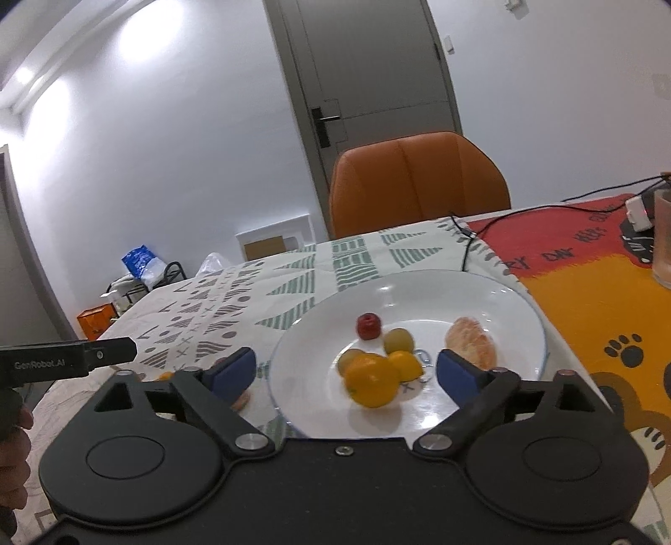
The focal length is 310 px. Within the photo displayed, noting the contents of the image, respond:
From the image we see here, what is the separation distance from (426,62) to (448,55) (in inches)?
5.07

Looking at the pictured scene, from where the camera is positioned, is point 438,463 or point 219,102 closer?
point 438,463

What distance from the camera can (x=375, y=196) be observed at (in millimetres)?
759

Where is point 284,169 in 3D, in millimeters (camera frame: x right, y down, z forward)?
(-328, -591, 1638)

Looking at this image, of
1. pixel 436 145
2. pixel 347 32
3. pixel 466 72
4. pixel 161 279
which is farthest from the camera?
pixel 161 279

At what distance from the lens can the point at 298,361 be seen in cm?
24.4

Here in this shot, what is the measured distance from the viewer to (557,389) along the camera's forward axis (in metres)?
0.069

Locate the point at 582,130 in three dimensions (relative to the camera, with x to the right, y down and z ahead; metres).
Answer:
(0.671, -0.413, 0.619)

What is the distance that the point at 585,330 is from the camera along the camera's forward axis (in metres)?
0.216

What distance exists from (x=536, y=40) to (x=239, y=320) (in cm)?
109.3

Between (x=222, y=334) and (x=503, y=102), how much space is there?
1.279 m

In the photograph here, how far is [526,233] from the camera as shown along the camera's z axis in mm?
421

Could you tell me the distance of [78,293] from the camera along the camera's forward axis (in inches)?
76.73

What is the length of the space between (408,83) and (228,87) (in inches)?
39.15

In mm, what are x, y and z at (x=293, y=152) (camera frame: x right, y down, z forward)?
(-276, -678, 1598)

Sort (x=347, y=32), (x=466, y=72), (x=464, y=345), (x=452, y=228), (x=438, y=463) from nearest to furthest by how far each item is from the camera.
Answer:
1. (x=438, y=463)
2. (x=464, y=345)
3. (x=452, y=228)
4. (x=466, y=72)
5. (x=347, y=32)

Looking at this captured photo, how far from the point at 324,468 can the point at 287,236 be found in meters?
1.764

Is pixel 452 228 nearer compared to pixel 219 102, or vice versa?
pixel 452 228

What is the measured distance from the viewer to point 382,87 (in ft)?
4.748

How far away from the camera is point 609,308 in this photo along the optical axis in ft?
0.737

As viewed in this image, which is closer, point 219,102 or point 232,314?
point 232,314

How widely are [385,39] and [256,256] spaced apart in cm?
145.4

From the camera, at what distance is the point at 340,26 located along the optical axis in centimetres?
129.8
